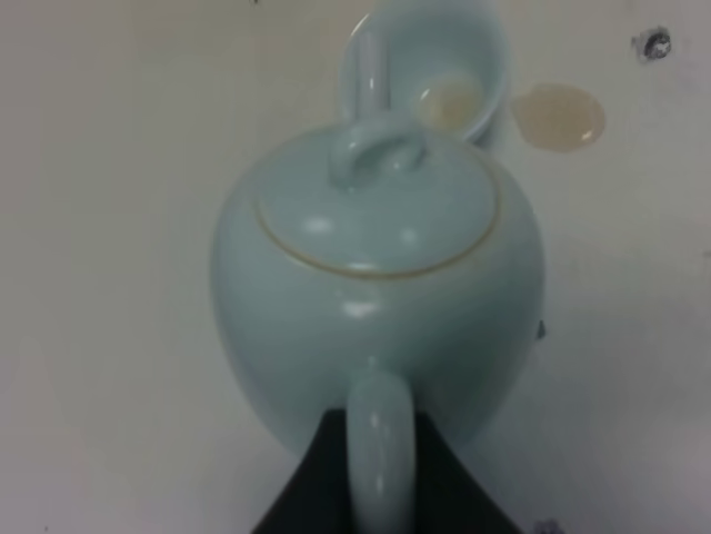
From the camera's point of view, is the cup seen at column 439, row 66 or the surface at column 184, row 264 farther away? surface at column 184, row 264
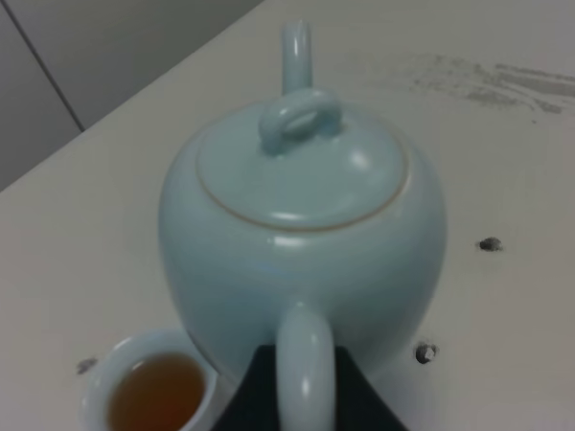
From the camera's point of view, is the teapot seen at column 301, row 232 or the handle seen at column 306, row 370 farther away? teapot
